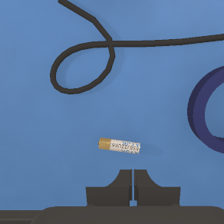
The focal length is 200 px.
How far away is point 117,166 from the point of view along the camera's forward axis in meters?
0.260

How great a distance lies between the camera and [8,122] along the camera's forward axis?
262 millimetres

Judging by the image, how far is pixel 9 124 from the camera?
0.262 metres

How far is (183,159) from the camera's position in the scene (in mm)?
251

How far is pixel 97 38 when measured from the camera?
0.775 ft

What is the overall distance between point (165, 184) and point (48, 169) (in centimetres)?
15.8

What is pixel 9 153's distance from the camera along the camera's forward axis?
0.269 metres

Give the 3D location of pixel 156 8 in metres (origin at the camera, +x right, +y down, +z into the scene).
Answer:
(0.049, -0.109, 0.226)

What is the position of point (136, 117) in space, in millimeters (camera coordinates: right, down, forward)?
(32, 7, 247)

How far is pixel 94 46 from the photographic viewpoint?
0.232 metres

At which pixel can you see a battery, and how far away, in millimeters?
[119,146], 241 millimeters

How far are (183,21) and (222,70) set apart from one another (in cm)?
7.0

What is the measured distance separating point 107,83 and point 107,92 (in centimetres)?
1.1

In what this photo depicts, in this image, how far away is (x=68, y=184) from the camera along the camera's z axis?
271 millimetres
